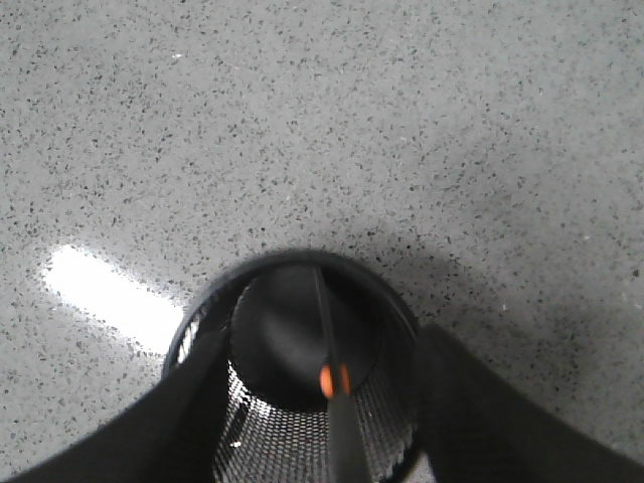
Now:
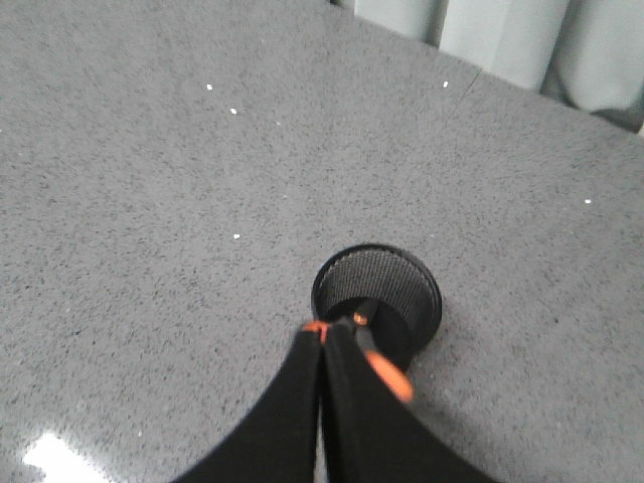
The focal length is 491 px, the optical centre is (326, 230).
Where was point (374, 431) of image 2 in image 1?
on the gripper
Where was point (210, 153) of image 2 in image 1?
out of view
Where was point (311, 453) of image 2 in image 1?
on the gripper
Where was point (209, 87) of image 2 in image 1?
out of view
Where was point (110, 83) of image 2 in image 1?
out of view
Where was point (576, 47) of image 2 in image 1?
out of view
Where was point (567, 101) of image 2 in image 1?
out of view
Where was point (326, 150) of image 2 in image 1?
out of view
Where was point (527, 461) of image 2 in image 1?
out of view
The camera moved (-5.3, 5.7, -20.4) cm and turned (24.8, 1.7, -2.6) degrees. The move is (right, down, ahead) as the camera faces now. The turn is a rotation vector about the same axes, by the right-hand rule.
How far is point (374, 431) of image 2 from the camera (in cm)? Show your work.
Match in image 1: it moves with the camera, so can't triangulate
Depth by eye ≈ 7.2 cm
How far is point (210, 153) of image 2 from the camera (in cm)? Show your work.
Match in image 1: out of view, so can't triangulate
Depth by eye ≈ 52.1 cm
